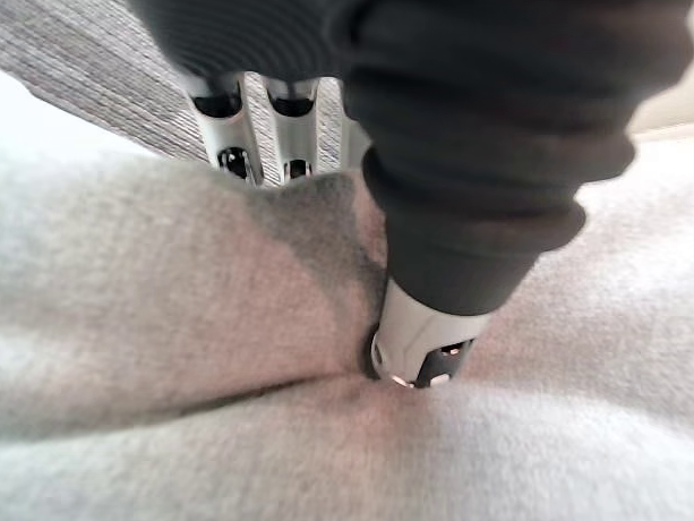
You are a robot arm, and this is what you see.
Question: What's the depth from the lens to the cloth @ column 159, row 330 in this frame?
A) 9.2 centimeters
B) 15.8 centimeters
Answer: A

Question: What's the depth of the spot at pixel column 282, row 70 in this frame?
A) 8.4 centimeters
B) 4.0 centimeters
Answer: A

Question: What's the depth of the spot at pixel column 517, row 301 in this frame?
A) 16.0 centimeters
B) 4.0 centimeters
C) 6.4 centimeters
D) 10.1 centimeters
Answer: D

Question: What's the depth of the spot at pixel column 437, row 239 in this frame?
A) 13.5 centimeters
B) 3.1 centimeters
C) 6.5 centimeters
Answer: C

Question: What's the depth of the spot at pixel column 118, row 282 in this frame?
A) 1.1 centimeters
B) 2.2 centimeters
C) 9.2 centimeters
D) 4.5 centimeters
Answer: C

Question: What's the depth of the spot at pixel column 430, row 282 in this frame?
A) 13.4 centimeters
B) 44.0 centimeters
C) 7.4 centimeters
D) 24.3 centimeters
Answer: C

